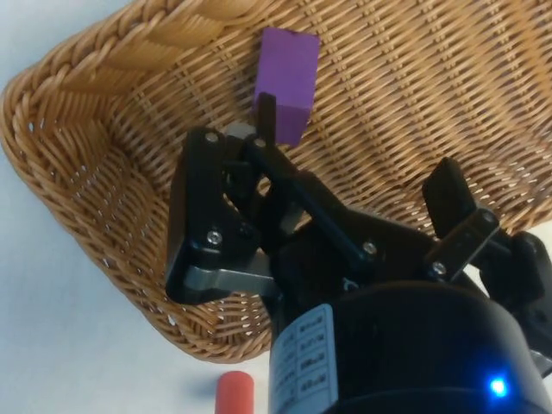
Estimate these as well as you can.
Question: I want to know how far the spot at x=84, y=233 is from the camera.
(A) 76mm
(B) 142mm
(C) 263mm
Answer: (C)

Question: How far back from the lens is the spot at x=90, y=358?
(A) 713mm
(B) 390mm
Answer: (B)

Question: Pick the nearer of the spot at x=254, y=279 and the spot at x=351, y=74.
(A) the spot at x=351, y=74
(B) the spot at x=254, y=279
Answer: (B)

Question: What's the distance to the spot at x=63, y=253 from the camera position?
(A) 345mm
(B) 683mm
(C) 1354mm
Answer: (A)

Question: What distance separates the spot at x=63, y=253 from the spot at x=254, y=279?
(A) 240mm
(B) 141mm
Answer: (A)

